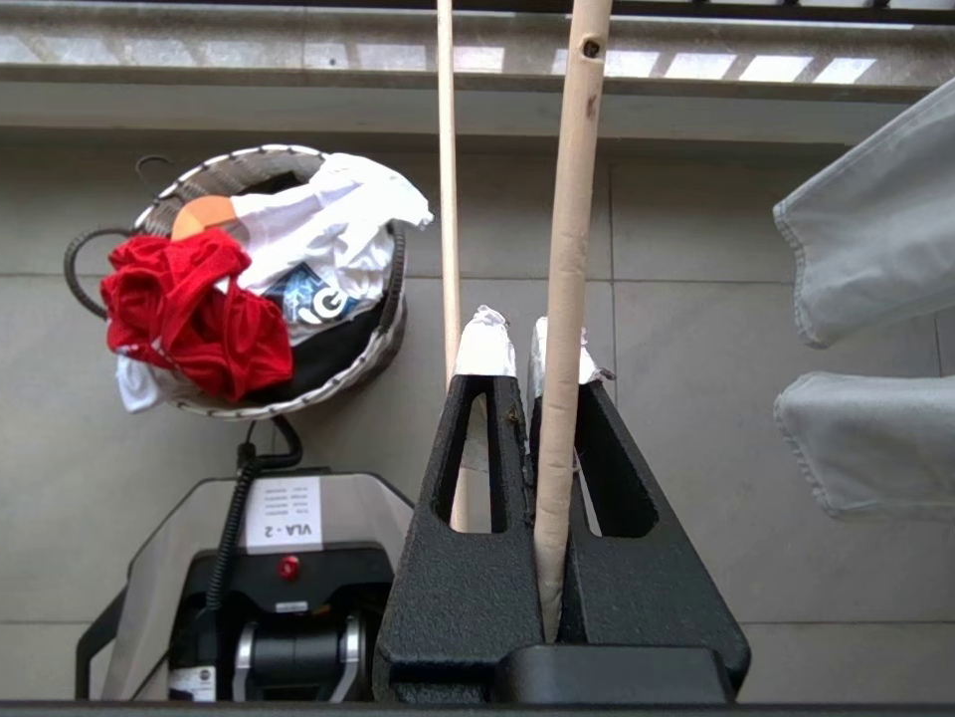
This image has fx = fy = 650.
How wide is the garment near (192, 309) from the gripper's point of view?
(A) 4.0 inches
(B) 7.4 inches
B

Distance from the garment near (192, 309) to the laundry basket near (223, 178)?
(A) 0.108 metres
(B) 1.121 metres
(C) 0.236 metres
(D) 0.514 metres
C

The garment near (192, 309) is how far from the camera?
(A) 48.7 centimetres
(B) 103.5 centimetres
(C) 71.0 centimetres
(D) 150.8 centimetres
C

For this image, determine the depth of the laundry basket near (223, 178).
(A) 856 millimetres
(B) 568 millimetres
A

